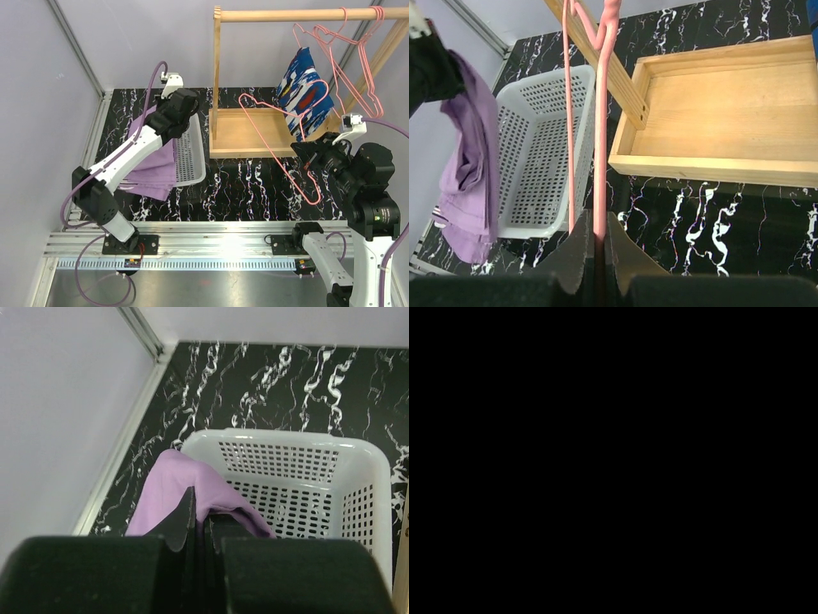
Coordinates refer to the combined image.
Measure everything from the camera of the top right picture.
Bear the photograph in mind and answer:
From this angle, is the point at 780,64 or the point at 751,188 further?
the point at 780,64

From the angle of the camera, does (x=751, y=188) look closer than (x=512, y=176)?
Yes

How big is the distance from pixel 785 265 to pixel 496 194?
0.43 metres

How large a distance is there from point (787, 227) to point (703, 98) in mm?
270

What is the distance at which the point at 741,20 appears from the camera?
2.178 ft

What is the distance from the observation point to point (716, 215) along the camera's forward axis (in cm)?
50.1

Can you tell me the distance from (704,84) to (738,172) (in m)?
0.21

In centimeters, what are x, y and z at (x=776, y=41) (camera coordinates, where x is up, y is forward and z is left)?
(18.3, 54.4, -26.6)

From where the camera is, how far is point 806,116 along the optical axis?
0.51 meters

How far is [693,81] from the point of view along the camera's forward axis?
63.6 centimetres

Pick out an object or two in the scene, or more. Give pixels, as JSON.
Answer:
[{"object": "bare pink hanger", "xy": [600, 154]}]

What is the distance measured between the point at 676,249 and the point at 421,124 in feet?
2.49

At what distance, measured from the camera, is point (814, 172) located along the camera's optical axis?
0.42m

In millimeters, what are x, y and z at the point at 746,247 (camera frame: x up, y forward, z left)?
(-136, 461, -190)

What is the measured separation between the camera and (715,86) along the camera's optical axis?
60.8cm

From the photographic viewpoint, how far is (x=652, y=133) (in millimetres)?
623

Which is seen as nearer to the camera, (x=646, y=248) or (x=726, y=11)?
(x=646, y=248)

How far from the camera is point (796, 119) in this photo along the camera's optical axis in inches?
20.13
